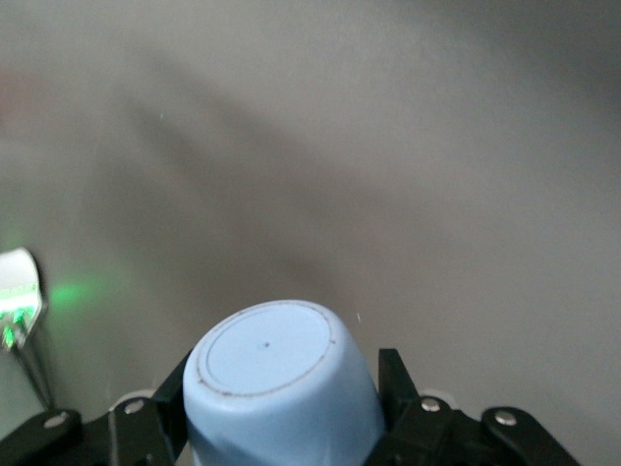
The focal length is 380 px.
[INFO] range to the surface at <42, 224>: 0.806 metres.
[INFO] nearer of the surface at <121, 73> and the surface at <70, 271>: The surface at <121, 73>.
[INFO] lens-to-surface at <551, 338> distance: 0.342 metres.
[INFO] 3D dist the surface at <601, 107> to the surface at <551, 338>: 0.204 metres.
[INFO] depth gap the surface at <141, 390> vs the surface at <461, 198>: 0.296 metres.
